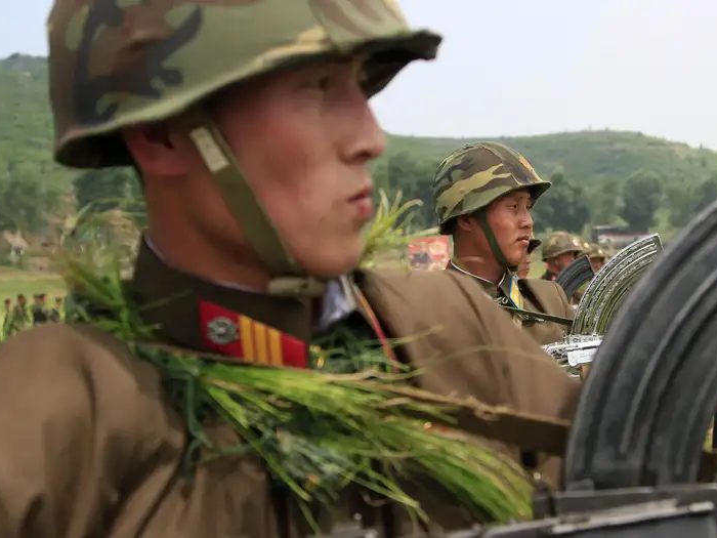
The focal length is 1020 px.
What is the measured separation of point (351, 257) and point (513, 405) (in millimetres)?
496

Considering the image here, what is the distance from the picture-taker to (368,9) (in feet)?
5.95

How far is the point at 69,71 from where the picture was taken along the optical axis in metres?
1.89

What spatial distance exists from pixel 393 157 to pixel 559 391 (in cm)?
3745

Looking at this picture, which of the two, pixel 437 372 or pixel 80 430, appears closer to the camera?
pixel 80 430

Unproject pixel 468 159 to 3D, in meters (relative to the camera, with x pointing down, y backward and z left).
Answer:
(-0.63, -5.87, -0.64)

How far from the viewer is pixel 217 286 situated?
1.92 meters

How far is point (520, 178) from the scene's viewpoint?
5.67 metres

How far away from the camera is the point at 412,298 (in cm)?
212

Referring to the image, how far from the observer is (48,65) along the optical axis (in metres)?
2.00

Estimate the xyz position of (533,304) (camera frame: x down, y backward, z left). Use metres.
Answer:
(0.24, -6.66, -1.15)

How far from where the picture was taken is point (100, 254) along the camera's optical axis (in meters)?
2.02

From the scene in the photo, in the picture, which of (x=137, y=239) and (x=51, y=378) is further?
(x=137, y=239)

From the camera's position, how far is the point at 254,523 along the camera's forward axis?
179 cm

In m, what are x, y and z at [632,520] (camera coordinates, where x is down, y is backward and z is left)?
(0.40, -1.59, -0.43)

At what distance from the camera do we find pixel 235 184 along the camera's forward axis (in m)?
1.81

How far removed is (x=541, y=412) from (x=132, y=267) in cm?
87

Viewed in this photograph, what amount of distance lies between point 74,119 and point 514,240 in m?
4.13

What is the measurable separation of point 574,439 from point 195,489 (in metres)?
0.67

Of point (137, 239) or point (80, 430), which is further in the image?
point (137, 239)

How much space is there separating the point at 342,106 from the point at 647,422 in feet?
2.61
